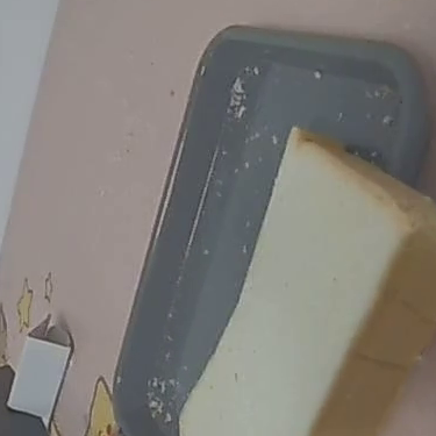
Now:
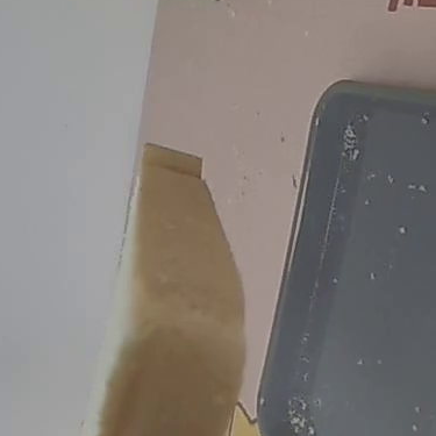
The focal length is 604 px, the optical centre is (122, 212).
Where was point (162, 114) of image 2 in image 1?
[59, 67]
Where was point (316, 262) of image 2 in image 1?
[189, 229]
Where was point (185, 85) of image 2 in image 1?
[86, 33]
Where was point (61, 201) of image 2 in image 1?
out of view
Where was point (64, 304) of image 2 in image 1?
out of view
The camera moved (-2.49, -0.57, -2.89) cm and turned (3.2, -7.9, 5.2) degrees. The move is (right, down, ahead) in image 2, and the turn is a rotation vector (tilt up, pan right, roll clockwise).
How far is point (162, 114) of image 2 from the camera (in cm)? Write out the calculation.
Match in image 1: (59, 67)
Lens distortion: small
Without the rotation = (59, 67) rotated by (-3.2, 7.9, -5.2) degrees = (132, 105)
Disparity in x = 132 - 162 = -30 px
Pixels from centre = 132 - 122 = 10 px
Depth = (focal length × move right - pixels from centre × move ahead) / disparity = (604 × (-2.49) - 10 × (-2.89)) / (-30) = (-1503.96 - (-28.9)) / (-30) = -1475.06 / (-30) = 49.2 cm
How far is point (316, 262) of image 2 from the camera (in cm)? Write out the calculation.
Match in image 1: (189, 229)
Lens distortion: too large to triangulate
Depth by eye ≈ 24.4 cm
